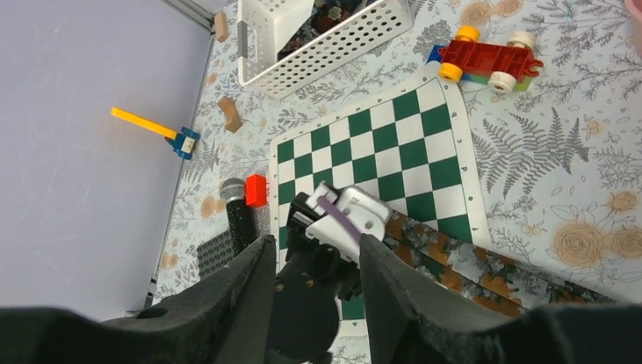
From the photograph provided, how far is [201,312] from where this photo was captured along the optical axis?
74mm

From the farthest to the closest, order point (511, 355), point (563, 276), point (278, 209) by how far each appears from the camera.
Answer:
point (278, 209) > point (563, 276) > point (511, 355)

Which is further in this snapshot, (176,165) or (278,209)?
(176,165)

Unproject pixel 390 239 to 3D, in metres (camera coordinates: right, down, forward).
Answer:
(0.089, 0.074, 0.488)

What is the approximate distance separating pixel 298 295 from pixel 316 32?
0.482m

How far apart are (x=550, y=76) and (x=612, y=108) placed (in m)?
0.072

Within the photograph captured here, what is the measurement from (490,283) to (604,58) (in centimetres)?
26.4

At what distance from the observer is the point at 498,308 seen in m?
0.387

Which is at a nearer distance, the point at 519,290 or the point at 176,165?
the point at 519,290

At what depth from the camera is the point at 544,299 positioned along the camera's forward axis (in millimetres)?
361

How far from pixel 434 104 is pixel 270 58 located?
350 millimetres

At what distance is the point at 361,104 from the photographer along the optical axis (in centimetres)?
57.9

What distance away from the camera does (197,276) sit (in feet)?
2.342

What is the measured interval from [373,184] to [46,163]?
2.037ft

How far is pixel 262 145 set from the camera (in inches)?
27.35

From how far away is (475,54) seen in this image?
0.449 m

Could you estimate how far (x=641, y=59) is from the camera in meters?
0.381

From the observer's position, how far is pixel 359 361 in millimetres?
476

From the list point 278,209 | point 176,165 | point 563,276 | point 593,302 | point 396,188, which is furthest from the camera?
point 176,165

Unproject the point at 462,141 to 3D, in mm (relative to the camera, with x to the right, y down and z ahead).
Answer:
(173, -50, 469)

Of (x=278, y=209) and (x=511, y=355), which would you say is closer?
(x=511, y=355)

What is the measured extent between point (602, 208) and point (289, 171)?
0.426 m

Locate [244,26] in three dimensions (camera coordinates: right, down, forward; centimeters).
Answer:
(-13.8, -27.9, 69.1)
